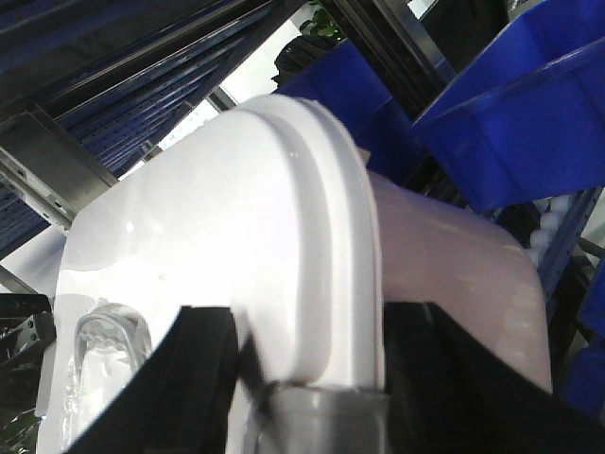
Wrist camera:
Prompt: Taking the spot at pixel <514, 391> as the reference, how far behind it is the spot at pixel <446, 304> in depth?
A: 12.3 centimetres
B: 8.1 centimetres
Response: B

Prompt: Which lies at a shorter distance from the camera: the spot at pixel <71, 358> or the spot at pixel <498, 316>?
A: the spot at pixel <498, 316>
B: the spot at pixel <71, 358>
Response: A

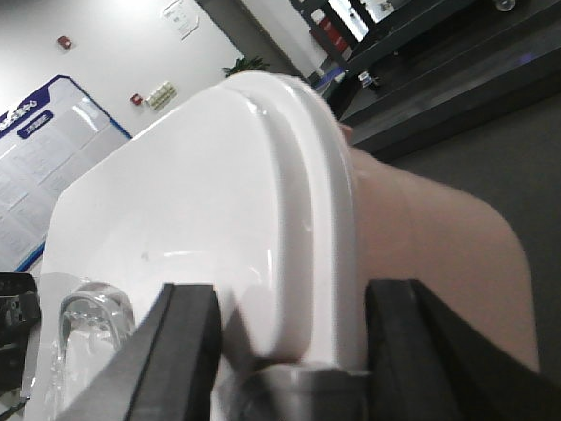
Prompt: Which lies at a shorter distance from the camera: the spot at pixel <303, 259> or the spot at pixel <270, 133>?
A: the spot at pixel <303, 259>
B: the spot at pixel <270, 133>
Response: A

